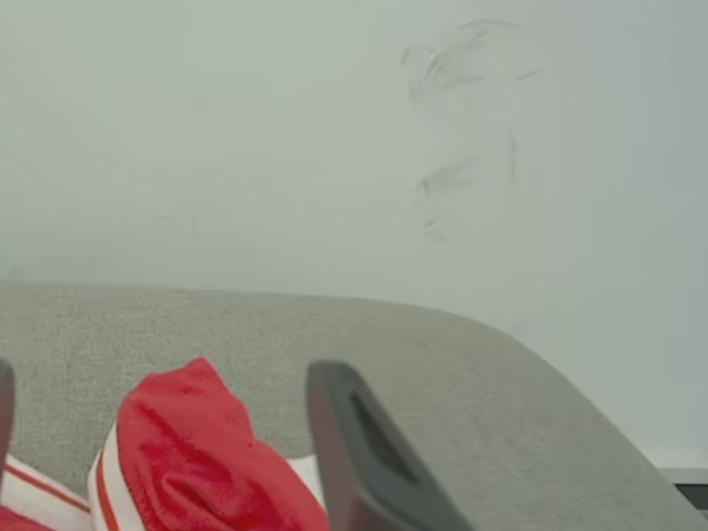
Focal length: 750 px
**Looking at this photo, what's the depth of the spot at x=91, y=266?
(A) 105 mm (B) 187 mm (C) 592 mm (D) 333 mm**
(C) 592 mm

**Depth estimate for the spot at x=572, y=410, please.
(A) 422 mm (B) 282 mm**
(A) 422 mm

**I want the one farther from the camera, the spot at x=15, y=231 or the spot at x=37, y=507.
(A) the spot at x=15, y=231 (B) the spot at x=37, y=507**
(A) the spot at x=15, y=231

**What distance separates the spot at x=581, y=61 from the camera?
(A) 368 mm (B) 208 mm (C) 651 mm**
(C) 651 mm

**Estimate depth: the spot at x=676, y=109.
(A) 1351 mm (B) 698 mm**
(B) 698 mm

